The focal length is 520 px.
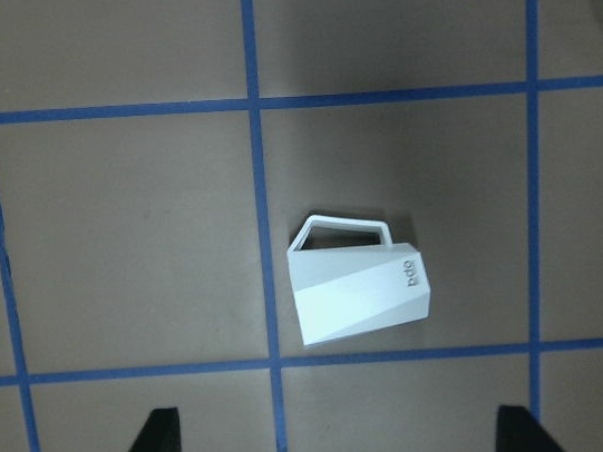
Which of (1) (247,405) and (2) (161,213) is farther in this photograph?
(1) (247,405)

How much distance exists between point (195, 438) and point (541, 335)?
1.110 feet

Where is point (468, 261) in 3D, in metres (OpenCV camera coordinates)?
(0.151, 0.032, 0.466)

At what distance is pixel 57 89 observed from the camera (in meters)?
0.439

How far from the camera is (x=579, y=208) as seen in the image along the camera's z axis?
0.460 meters

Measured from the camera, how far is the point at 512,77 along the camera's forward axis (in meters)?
0.441

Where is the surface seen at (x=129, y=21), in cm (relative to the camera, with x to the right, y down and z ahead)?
(-14.4, -17.1, 43.1)

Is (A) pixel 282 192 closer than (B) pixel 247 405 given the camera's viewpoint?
Yes

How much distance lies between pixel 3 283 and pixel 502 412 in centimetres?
45.7

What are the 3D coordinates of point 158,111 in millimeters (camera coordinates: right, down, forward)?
(-122, -98, 442)

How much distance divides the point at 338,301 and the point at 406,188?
0.126 metres

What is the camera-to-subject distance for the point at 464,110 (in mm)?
445

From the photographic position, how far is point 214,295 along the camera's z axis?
46.8 centimetres

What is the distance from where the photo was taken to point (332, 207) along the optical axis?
45.7 centimetres

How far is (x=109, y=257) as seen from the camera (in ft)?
1.514

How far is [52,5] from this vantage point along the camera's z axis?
16.86 inches

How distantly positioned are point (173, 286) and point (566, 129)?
1.228 ft

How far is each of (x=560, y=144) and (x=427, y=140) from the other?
117 millimetres

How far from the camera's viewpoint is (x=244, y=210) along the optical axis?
1.496ft

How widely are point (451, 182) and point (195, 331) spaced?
26.7 centimetres
